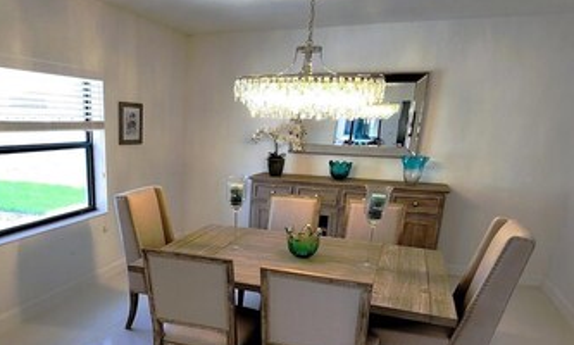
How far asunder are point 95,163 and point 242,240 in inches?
65.0

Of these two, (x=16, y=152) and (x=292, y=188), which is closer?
(x=16, y=152)

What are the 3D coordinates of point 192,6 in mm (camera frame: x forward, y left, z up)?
(3579, 807, 1326)

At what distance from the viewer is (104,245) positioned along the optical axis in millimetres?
3589

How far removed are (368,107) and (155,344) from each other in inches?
74.3

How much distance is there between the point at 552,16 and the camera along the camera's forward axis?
13.5 ft

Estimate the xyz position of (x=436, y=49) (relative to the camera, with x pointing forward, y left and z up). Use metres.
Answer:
(4.30, -1.28, 1.06)

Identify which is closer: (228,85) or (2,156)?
(2,156)

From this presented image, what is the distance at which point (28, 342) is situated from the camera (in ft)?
7.90

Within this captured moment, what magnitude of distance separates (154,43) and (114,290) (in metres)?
2.38

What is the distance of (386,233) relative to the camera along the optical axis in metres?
3.30

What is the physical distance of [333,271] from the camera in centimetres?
233

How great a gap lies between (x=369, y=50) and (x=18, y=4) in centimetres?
303

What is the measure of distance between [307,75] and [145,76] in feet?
6.88

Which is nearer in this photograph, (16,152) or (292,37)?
(16,152)

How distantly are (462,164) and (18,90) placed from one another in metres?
3.81

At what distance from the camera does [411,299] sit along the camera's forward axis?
2074 millimetres

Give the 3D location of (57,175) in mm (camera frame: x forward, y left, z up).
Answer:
(3221, 1875, -20)

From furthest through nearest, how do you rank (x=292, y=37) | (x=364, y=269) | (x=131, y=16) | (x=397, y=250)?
(x=292, y=37), (x=131, y=16), (x=397, y=250), (x=364, y=269)

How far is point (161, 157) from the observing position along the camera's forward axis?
4425 millimetres

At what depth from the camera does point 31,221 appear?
2.94m

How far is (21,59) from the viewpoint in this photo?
2.64 m

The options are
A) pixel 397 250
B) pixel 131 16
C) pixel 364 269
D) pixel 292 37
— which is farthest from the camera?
pixel 292 37
